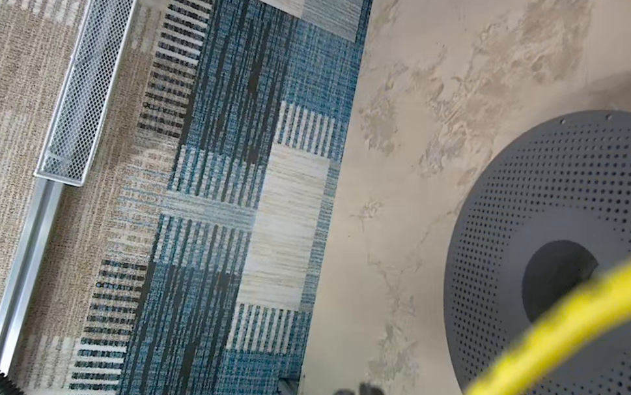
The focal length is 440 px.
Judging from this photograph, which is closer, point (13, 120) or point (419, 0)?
point (419, 0)

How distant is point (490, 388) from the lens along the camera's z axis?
0.215 feet

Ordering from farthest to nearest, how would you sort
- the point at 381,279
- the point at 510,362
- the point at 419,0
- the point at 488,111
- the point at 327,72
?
the point at 327,72
the point at 419,0
the point at 381,279
the point at 488,111
the point at 510,362

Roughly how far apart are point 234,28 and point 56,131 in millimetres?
298

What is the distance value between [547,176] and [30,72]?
66.1 centimetres

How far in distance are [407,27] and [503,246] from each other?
409 mm

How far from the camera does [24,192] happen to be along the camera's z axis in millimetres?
637

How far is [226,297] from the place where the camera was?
74.2cm

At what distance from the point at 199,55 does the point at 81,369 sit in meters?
0.462

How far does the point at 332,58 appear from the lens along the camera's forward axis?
790mm

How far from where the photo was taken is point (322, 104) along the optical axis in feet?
2.583

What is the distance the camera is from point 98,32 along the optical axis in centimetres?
60.6

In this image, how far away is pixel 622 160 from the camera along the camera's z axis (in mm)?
219

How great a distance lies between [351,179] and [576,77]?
38.4cm

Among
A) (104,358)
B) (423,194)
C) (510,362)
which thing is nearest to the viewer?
(510,362)

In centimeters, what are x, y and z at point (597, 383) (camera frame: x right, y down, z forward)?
(14.3, 8.7, 21.4)

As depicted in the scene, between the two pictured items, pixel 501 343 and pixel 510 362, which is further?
pixel 501 343

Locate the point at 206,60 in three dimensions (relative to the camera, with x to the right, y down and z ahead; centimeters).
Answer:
(-16.9, -20.7, 71.1)

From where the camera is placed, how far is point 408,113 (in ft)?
1.822

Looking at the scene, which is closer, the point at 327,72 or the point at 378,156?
the point at 378,156

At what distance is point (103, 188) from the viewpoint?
2.198 feet

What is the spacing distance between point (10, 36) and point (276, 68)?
1.198 feet

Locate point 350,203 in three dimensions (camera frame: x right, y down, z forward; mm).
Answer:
(56, 7, 660)
